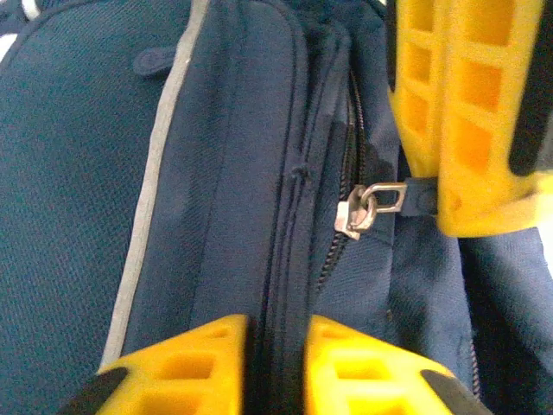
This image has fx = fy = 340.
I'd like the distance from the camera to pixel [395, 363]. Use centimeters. The picture puts pixel [395, 363] at a depth of 6.6 cm.
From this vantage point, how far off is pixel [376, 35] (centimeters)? The range from the camera to pixel [376, 35] is 11.7 cm.
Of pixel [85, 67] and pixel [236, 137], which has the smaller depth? Between pixel [85, 67] and pixel [236, 137], the one more in the foreground is pixel [236, 137].
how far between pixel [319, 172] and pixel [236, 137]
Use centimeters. The 3D distance between pixel [319, 172] and pixel [236, 137] comes to 3.2 cm.
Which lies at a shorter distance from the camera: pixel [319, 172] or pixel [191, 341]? Of pixel [319, 172] and pixel [191, 341], nearest the camera position is pixel [191, 341].
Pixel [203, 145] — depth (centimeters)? Seen from the camera, pixel [203, 145] lies at a depth of 11.5 cm.
